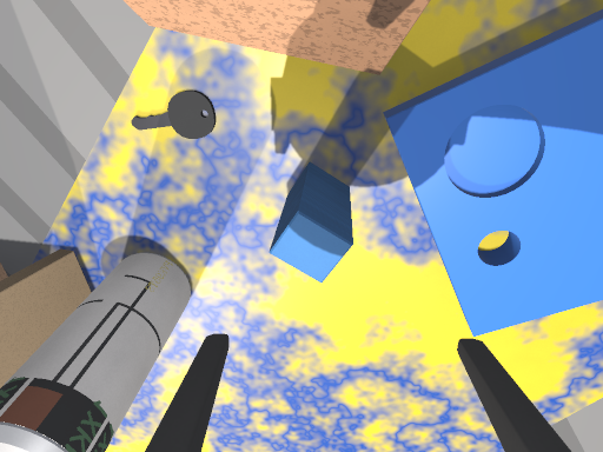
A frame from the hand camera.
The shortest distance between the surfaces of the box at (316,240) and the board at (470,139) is 33 millimeters.
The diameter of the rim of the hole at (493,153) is 48 millimeters.
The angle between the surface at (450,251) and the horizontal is 0 deg.
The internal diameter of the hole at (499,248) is 23 millimeters.
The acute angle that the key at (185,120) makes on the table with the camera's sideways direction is 8 deg.
